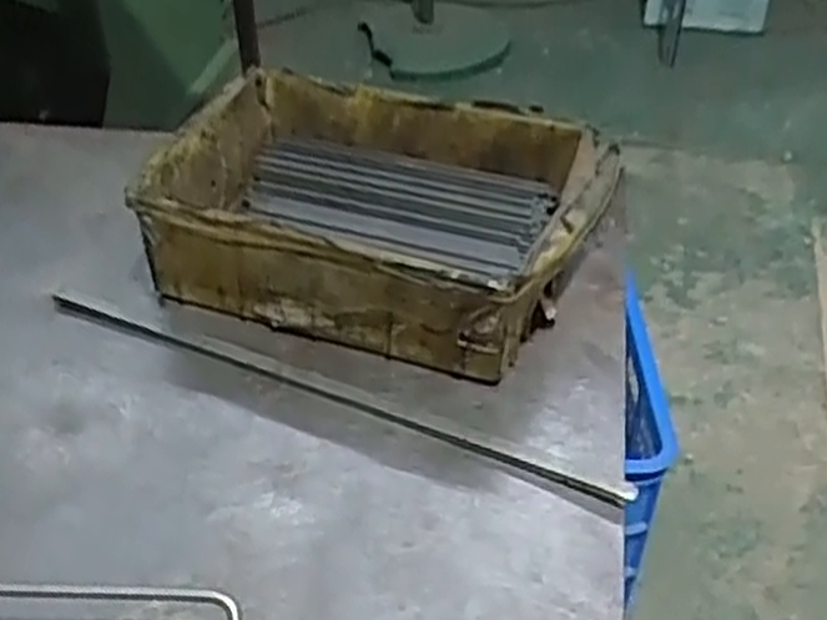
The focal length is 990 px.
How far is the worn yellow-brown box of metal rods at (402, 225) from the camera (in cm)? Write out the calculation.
Edges: (153, 156), (574, 262)
Real span ≈ 27.1 cm
Span in pixels = √((574 − 153)² + (262 − 156)²) = 434 px
Depth = focal length × real span ÷ span in pixels = 990 × 27.1 ÷ 434 = 61.8 cm
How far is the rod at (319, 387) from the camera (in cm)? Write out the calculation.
Edges: (52, 292), (632, 500)
Real span ≈ 34.3 cm
Span in pixels = √((632 − 52)² + (500 − 292)²) = 616 px
Depth = focal length × real span ÷ span in pixels = 990 × 34.3 ÷ 616 = 55.1 cm
